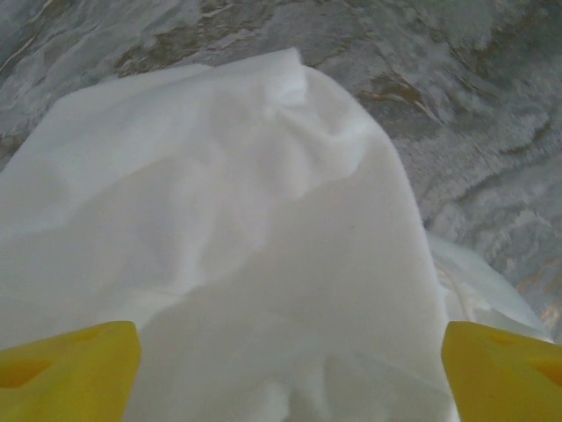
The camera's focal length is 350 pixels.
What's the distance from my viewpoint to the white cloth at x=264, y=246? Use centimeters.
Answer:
15.3 cm
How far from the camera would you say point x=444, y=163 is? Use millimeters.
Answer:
197 mm
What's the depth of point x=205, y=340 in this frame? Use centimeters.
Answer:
14.3 cm
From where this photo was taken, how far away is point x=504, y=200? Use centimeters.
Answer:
19.0 cm
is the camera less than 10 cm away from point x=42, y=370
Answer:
Yes
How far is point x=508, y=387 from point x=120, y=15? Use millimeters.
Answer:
286 mm
